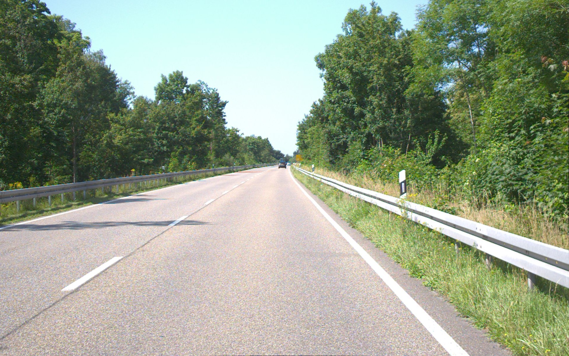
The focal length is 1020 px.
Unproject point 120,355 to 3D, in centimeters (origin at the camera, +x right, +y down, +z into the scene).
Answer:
(-128, 142, 800)

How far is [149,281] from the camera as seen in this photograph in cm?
1289

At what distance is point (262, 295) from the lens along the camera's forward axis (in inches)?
457

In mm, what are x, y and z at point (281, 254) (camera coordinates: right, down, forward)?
(-25, 1307, 16612)

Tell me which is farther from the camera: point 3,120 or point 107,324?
point 3,120

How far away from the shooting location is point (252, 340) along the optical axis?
28.6 ft

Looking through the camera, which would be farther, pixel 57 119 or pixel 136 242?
pixel 57 119

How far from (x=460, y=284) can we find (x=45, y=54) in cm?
7185

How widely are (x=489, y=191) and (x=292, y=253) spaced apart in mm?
8358

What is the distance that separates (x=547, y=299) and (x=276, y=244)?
9597 millimetres

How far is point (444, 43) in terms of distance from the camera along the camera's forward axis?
3518 centimetres

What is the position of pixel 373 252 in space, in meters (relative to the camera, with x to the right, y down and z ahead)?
(1.52, 1.29, 16.96)

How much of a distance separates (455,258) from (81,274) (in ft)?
16.3

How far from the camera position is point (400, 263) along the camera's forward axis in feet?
49.5

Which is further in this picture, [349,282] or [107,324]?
[349,282]

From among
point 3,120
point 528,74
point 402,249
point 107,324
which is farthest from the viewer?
point 3,120

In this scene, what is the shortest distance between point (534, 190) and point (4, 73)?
2929 cm

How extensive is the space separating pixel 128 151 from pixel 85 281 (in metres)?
61.0

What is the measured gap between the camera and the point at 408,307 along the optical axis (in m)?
10.7

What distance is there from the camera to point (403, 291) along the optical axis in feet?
39.3

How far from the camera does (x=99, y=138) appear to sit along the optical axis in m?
69.9

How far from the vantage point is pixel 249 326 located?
9.39 metres

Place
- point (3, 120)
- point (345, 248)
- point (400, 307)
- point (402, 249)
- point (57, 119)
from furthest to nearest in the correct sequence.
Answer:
point (57, 119) > point (3, 120) > point (345, 248) > point (402, 249) > point (400, 307)
